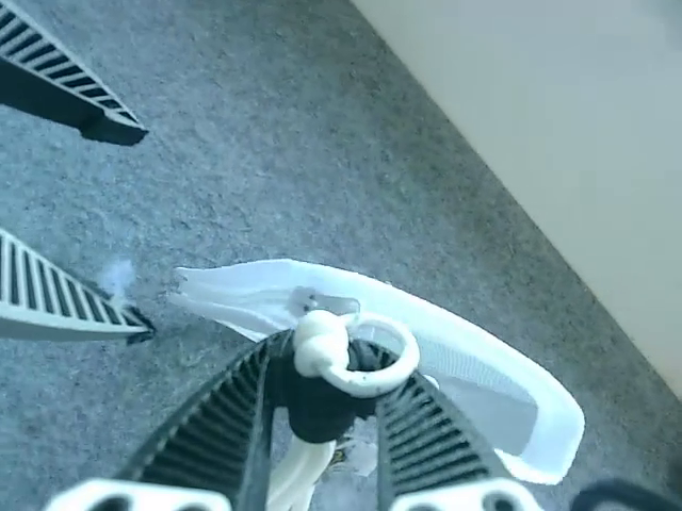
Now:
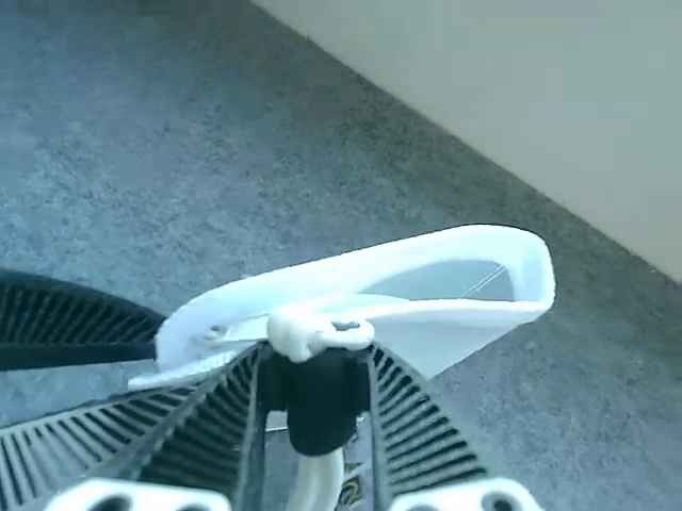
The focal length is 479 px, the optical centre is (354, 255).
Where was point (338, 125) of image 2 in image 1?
[343, 73]
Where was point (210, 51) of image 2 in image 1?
out of view
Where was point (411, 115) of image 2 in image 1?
[414, 87]
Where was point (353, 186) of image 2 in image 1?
[342, 137]
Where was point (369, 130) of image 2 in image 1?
[371, 88]
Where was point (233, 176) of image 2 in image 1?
[230, 90]
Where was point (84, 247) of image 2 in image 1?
hidden
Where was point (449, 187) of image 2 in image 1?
[429, 166]
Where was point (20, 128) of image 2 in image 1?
out of view
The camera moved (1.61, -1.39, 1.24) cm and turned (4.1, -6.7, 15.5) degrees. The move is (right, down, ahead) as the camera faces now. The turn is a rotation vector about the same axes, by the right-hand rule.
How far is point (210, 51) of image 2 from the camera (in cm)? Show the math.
Match in image 1: out of view, so can't triangulate
Depth by eye: about 44.3 cm
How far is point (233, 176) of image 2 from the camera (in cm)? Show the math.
Match in image 1: (230, 90)
Lens distortion: small
Without the rotation = (230, 90) rotated by (-4.1, 6.7, -15.5) degrees = (256, 161)
Disparity in x = 256 - 233 = 23 px
Pixels from centre = 256 - 354 = -98 px
Depth = (focal length * move right - pixels from centre * move ahead) / disparity = (479 * 1.61 - (-98) * 1.24) / 23 = (771.19 - (-121.52)) / 23 = 892.71 / 23 = 38.8 cm
